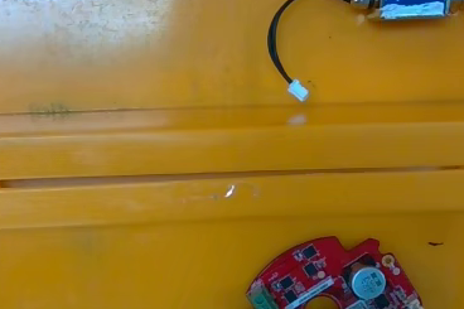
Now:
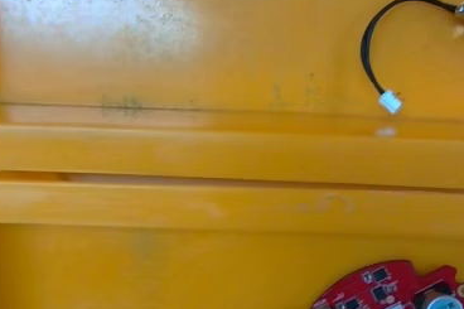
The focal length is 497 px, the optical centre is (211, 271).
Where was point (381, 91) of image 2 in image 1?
[289, 81]
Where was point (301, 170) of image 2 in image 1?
[210, 163]
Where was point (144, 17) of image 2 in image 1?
[61, 24]
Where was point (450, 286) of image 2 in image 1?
[375, 258]
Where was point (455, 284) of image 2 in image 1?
[379, 255]
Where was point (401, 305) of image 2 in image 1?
[332, 279]
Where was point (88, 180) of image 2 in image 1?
[14, 187]
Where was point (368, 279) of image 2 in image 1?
[299, 257]
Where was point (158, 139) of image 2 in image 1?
[74, 143]
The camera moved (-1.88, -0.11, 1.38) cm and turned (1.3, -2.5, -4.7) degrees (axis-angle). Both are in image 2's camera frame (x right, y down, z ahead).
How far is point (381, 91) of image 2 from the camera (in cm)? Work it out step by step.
Same point in image 1: (289, 81)
Lens distortion: small
Corrected for the turn = (289, 81) rotated by (-1.3, 2.5, 4.7) degrees = (326, 100)
Disparity in x = 326 - 381 = -55 px
Pixels from centre = 326 - 211 = 115 px
Depth = (focal length * move right - pixels from centre * move ahead) / disparity = (497 * (-1.88) - 115 * 1.38) / (-55) = (-934.36 - 158.7) / (-55) = -1093.06 / (-55) = 19.9 cm
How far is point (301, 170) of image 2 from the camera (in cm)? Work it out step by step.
Same point in image 1: (210, 163)
Lens distortion: small
Corrected for the turn = (210, 163) rotated by (-1.3, 2.5, 4.7) degrees = (240, 176)
Disparity in x = 240 - 301 = -61 px
Pixels from centre = 240 - 211 = 29 px
Depth = (focal length * move right - pixels from centre * move ahead) / disparity = (497 * (-1.88) - 29 * 1.38) / (-61) = (-934.36 - 40.02) / (-61) = -974.38 / (-61) = 16.0 cm
